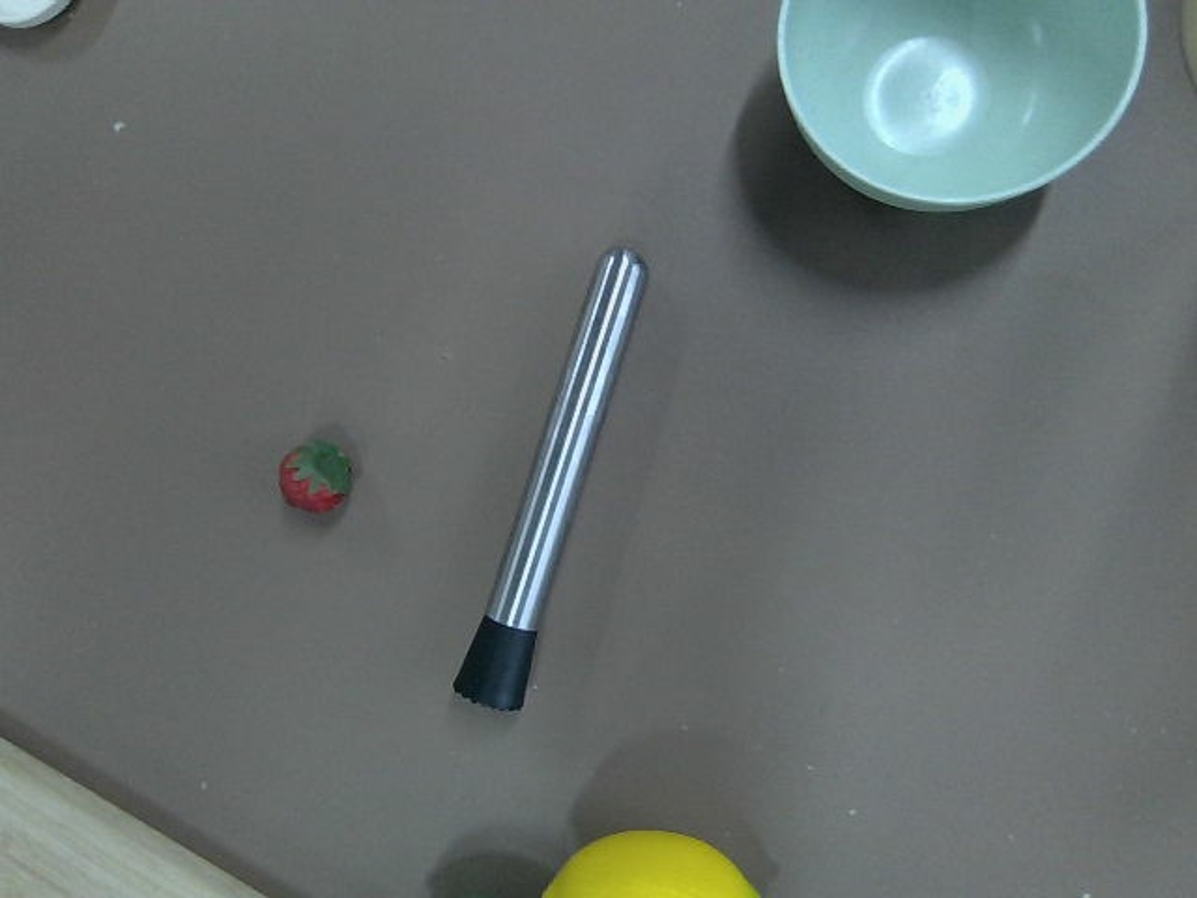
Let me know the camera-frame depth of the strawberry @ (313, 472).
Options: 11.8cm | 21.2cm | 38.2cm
38.2cm

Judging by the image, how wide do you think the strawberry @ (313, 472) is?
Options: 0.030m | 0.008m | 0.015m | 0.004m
0.030m

